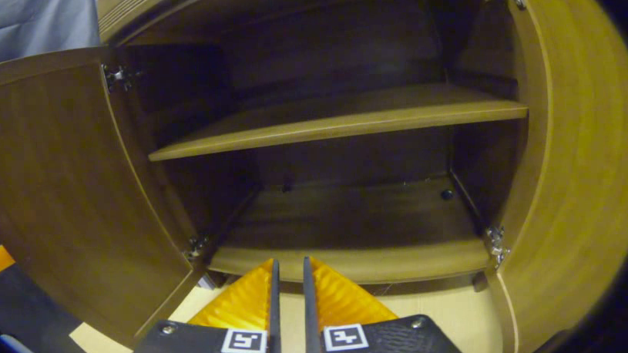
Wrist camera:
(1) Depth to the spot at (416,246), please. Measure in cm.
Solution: Around 41.4cm.
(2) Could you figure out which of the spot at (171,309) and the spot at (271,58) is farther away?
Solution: The spot at (271,58).
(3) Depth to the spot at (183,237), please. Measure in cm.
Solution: Around 40.7cm.
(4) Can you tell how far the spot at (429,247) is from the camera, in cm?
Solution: Around 40.2cm.
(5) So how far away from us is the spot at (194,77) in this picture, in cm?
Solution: Around 45.1cm.
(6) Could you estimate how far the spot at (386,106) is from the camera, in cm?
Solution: Around 28.3cm.
